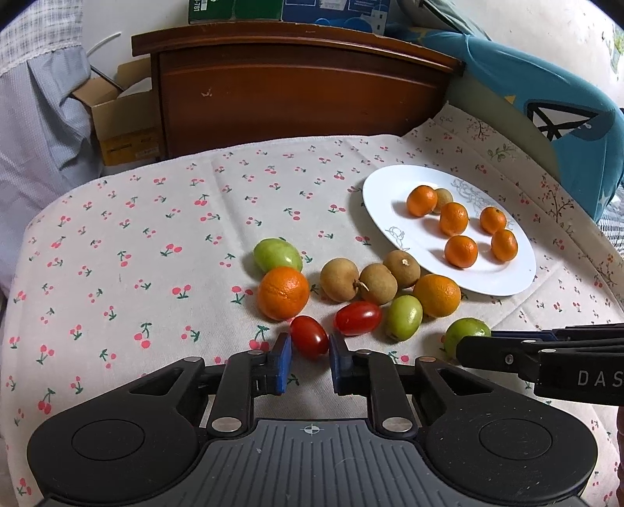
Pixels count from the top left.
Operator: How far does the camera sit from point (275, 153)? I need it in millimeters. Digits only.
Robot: 334
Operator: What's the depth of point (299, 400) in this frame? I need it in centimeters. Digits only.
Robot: 14.9
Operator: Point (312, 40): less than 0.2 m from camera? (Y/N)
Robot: N
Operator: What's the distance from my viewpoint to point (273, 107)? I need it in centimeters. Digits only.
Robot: 36.0
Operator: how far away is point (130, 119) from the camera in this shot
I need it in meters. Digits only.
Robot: 0.388
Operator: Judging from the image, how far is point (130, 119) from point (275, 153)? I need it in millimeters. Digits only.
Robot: 305
